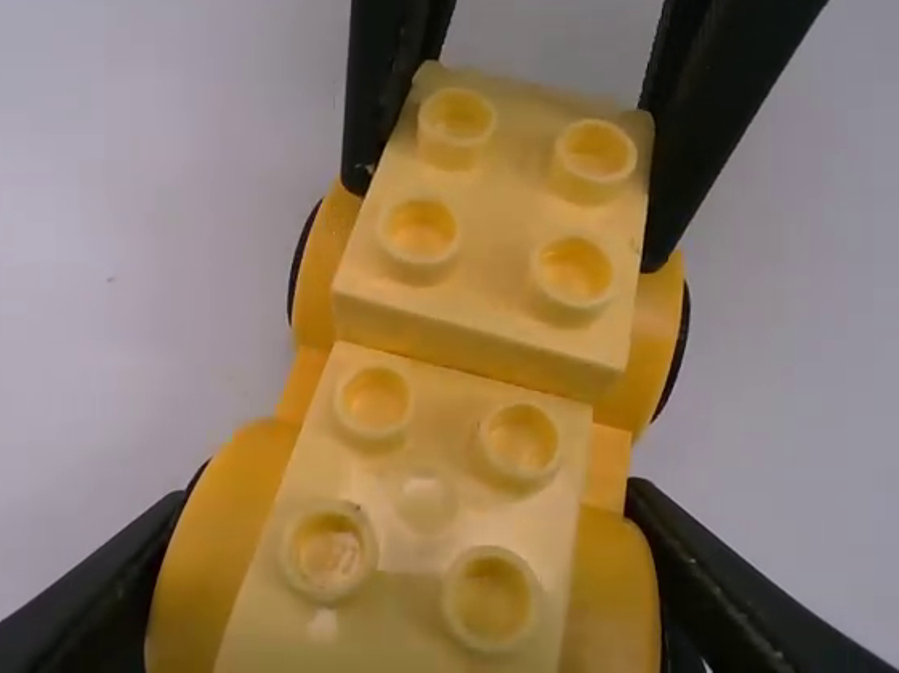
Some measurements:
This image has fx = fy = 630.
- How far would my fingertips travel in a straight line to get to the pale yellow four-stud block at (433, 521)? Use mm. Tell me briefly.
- Close to 36 millimeters.
